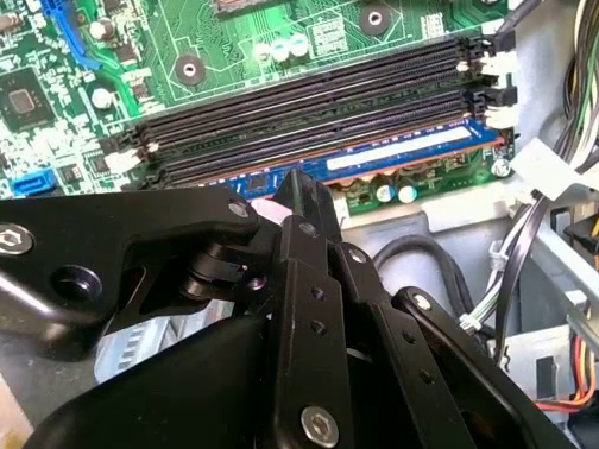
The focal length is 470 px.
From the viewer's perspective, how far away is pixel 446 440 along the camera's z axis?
0.073 m

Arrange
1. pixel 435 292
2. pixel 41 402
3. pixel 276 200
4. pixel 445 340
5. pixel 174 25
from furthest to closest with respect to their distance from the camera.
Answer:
pixel 435 292 → pixel 174 25 → pixel 276 200 → pixel 445 340 → pixel 41 402

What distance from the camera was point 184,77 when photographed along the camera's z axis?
18.5 centimetres

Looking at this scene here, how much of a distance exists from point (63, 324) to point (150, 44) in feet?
0.481

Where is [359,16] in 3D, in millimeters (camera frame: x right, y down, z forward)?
(23, -79, 177)

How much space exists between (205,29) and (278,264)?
116 millimetres

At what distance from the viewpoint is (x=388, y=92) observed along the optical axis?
18.7 centimetres

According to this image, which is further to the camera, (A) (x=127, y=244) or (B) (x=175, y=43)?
(B) (x=175, y=43)

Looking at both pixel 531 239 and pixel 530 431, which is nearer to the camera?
pixel 530 431

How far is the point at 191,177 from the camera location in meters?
0.199

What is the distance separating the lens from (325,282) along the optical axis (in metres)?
0.100

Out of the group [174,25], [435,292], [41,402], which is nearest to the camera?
[41,402]

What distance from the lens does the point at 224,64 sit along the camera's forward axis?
0.184 metres

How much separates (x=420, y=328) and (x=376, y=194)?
0.372 feet

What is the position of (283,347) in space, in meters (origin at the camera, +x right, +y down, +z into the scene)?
(-0.003, 0.020, 0.075)

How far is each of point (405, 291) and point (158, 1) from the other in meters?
0.139

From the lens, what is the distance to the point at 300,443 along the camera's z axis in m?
0.061

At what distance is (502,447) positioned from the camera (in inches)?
3.58

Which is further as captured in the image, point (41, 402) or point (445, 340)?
point (445, 340)

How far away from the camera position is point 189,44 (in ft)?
0.591

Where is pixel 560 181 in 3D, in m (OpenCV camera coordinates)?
(0.097, -0.016, 0.177)

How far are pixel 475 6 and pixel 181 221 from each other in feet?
0.485

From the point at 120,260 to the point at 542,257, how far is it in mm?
198
